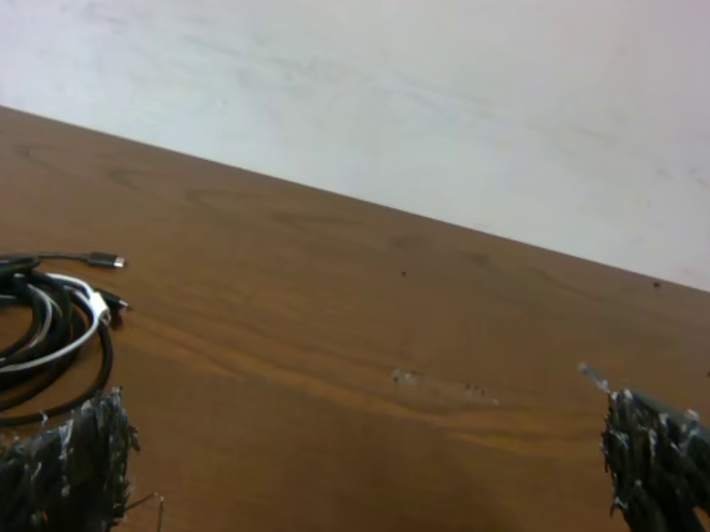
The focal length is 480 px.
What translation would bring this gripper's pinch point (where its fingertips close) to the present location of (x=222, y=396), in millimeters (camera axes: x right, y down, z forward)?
(-84, 48, 209)

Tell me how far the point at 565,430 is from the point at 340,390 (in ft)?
0.54

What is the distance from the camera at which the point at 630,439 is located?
0.08 meters

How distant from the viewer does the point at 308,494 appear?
260 mm

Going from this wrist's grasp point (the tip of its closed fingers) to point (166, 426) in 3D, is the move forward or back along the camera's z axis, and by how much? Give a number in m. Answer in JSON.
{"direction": "forward", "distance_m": 0.181}

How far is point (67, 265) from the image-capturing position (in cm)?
38.1

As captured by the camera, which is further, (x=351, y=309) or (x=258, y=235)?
(x=258, y=235)

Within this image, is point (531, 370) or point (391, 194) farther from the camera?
point (391, 194)

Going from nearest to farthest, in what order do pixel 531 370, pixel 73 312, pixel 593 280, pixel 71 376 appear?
pixel 71 376
pixel 73 312
pixel 531 370
pixel 593 280

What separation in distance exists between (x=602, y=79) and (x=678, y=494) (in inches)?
21.50

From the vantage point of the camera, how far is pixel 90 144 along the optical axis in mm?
587

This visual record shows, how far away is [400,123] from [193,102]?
0.26 m

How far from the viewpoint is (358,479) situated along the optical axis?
0.898 ft

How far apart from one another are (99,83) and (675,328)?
72.7 cm

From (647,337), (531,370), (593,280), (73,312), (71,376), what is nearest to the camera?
(71,376)

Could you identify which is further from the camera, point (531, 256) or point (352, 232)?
point (531, 256)

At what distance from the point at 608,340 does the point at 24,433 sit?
0.47 meters

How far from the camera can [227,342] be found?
0.35 metres

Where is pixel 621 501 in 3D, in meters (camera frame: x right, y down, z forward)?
(0.046, 0.041, 0.082)

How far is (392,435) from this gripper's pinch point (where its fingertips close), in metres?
0.23

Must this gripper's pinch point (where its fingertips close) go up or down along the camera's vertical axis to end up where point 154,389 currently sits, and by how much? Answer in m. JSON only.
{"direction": "down", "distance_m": 0.042}

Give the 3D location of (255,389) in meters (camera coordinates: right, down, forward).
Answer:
(-0.065, 0.081, 0.314)

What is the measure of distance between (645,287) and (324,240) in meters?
0.40

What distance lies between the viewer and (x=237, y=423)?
289 millimetres

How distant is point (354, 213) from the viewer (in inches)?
22.76

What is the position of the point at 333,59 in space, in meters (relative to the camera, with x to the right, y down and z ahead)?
(-0.024, -0.233, 0.539)

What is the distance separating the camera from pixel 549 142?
549 mm
